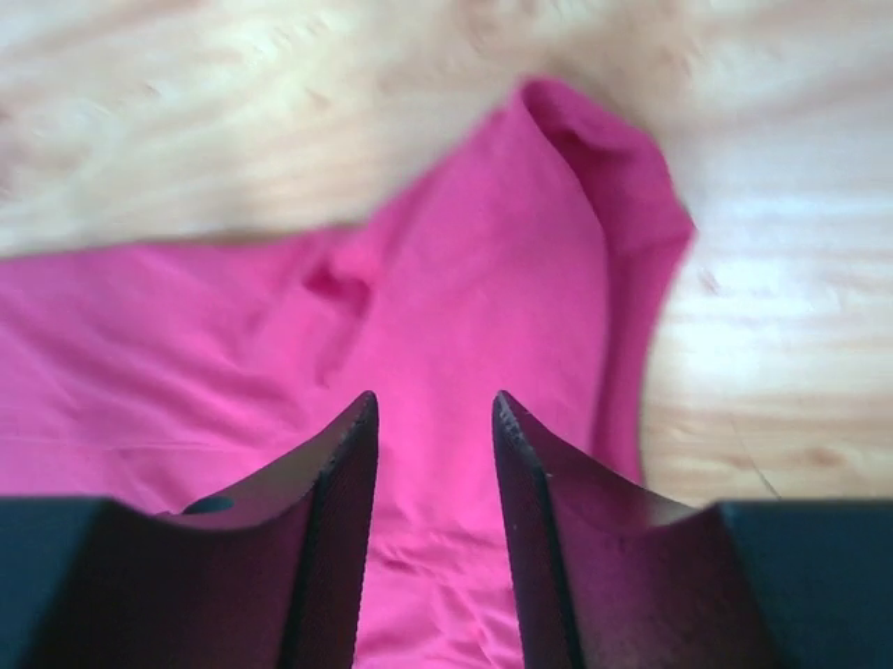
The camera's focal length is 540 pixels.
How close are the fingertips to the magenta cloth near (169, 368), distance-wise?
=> 227 millimetres
